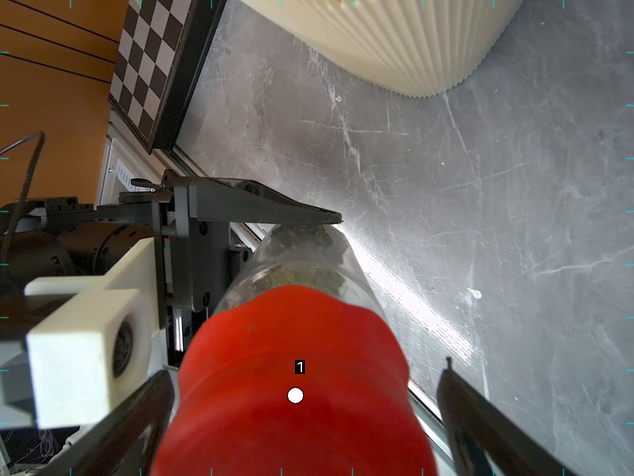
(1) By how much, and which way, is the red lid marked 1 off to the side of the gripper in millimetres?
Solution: left 2
